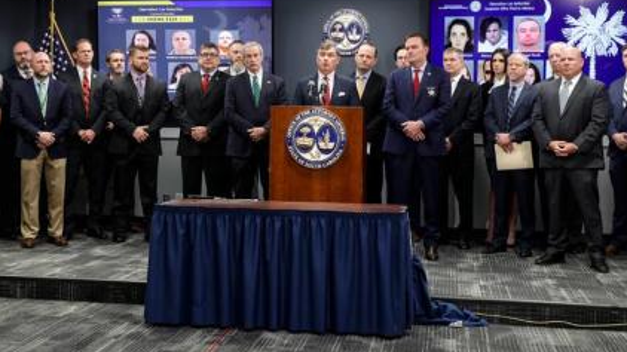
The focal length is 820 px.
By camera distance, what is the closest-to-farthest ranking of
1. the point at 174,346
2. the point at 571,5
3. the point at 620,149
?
the point at 174,346 → the point at 620,149 → the point at 571,5

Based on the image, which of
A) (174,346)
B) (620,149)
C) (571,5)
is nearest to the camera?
(174,346)

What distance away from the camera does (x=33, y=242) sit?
6.40 m

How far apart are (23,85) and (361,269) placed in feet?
11.4

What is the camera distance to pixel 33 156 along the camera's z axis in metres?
6.33

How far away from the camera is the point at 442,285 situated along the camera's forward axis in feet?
16.9

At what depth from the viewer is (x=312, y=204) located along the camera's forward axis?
447 centimetres

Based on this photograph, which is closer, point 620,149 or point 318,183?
point 318,183

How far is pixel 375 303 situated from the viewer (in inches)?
168

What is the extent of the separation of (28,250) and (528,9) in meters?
6.12

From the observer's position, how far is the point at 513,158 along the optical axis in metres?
6.13

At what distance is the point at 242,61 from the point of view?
22.1 feet

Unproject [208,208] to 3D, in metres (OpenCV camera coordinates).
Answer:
(-0.56, 0.17, 4.36)

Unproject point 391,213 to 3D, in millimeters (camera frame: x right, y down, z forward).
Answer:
(393, 186, 4179)

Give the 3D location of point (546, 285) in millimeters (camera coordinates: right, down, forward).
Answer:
(1440, 678, 5197)

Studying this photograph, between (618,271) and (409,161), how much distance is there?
1.60m

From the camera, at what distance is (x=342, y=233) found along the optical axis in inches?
166

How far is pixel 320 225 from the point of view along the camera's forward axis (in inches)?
167

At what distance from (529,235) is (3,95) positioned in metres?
4.42

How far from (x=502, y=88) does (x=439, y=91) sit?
0.72m

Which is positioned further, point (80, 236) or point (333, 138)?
point (80, 236)

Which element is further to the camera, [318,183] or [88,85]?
[88,85]

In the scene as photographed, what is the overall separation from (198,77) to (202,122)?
362 mm
